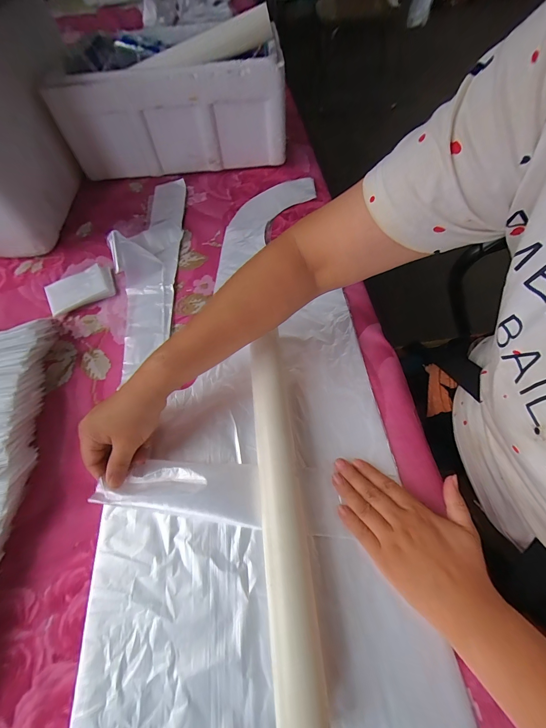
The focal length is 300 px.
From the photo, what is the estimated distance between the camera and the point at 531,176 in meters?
0.177

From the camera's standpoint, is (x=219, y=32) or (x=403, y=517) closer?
(x=403, y=517)

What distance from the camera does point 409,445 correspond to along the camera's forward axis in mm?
337

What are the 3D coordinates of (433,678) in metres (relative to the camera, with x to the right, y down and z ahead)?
(0.125, 0.246, 0.236)

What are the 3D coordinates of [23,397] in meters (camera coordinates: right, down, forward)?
(-0.285, 0.038, 0.345)

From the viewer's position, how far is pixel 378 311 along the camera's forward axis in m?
0.559

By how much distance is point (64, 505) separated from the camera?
319 millimetres

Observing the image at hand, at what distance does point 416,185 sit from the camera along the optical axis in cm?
21.0

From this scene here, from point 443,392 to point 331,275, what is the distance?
268 millimetres

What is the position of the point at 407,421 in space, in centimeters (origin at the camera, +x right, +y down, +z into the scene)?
(15.5, 6.7, 35.0)

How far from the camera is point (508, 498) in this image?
0.319 meters

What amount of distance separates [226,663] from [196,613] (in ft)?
0.141

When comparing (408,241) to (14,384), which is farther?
(14,384)

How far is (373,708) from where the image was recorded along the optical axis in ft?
0.760

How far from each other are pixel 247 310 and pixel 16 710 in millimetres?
379

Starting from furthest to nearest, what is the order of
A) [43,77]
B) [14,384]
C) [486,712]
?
1. [43,77]
2. [14,384]
3. [486,712]

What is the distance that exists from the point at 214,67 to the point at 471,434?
651mm

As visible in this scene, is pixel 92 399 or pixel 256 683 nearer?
pixel 256 683

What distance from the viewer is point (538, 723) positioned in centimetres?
18.3

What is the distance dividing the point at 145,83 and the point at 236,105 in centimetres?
14.2

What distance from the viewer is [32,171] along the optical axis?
0.470m

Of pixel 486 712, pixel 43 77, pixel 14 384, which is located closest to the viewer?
pixel 486 712

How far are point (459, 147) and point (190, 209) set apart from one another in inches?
17.95
